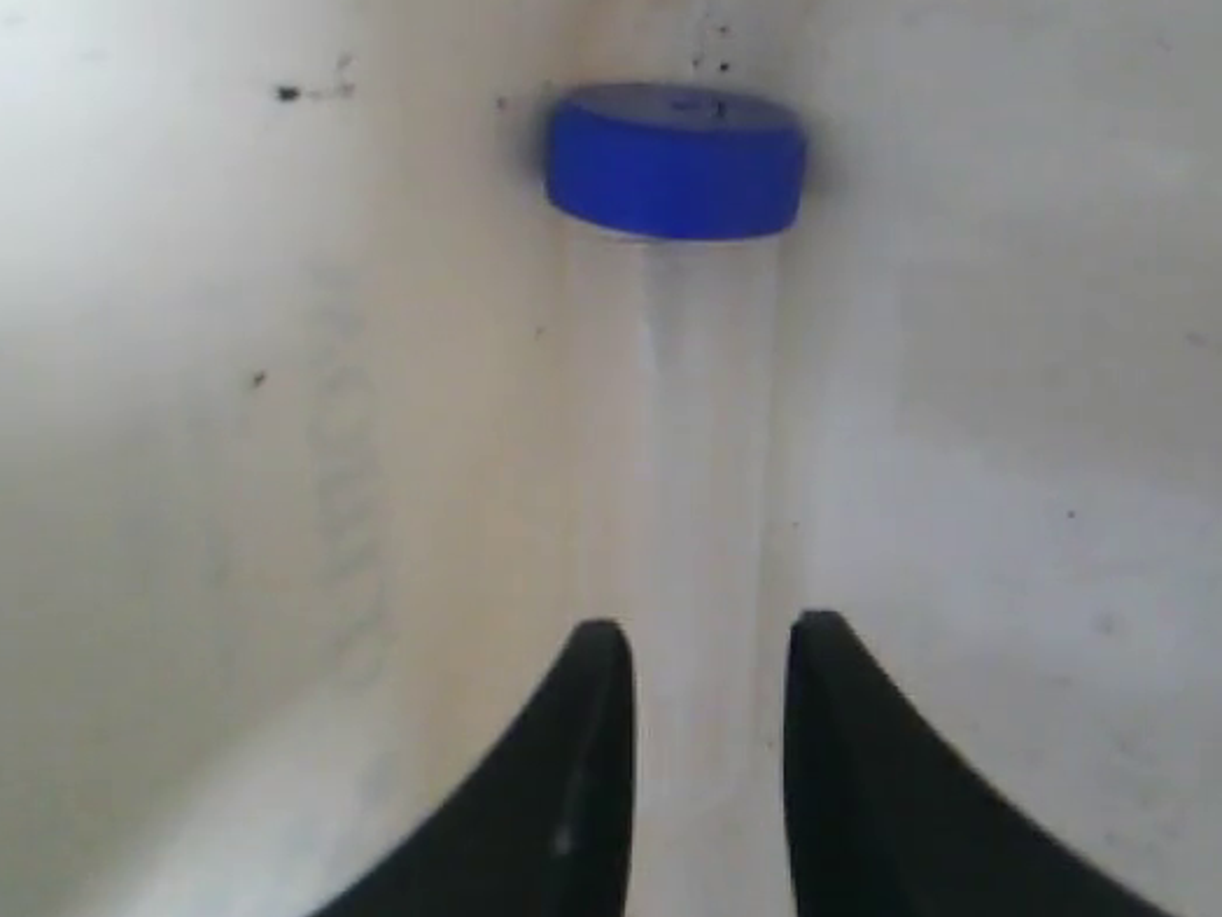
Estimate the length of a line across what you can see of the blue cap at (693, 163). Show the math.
Actual size ≈ 3.4 cm
Opposite edges: (541, 153), (804, 171)
Size in the image = sqrt((804 - 541)^2 + (171 - 153)^2) = 264 px
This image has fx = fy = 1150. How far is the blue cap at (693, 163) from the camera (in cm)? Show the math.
Depth = focal length * actual size / size in the image = 1150 * 3.4 / 264 = 14.8 cm
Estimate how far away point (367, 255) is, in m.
0.138
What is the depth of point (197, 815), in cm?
13.2
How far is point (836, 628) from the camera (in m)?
0.115
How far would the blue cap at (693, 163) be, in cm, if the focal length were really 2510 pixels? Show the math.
Depth = focal length * actual size / size in the image = 2510 * 3.4 / 264 = 32.3 cm
